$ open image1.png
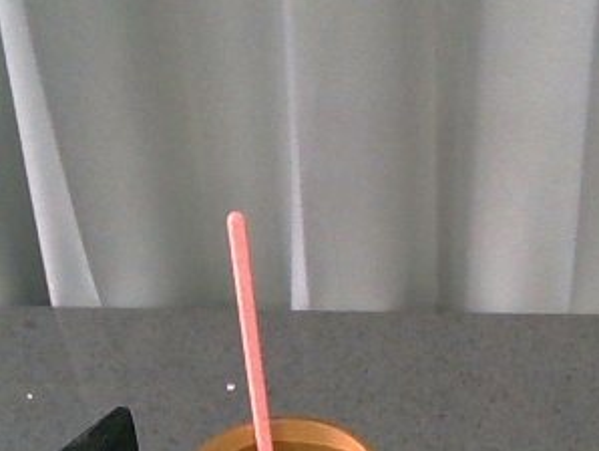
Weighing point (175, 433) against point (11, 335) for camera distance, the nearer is point (175, 433).
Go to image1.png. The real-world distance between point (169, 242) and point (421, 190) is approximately 8 in.
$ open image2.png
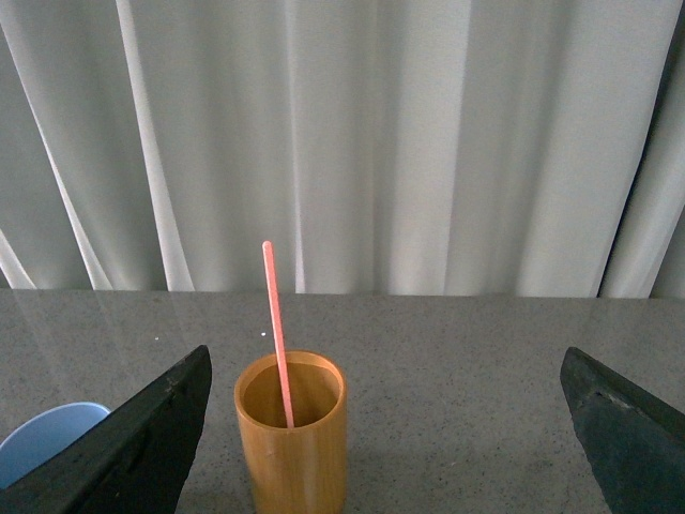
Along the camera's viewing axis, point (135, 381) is 20 in out.
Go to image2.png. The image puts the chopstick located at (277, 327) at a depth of 13 in.
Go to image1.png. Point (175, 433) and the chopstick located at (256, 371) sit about 9 in from each other.
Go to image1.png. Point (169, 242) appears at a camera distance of 26 in.
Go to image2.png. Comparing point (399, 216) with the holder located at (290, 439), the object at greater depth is point (399, 216).
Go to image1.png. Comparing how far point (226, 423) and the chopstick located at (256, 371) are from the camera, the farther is point (226, 423).
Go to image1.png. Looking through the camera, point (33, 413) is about 22 in away.
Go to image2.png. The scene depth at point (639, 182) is 22 in.
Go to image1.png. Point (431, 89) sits 22 in from the camera.
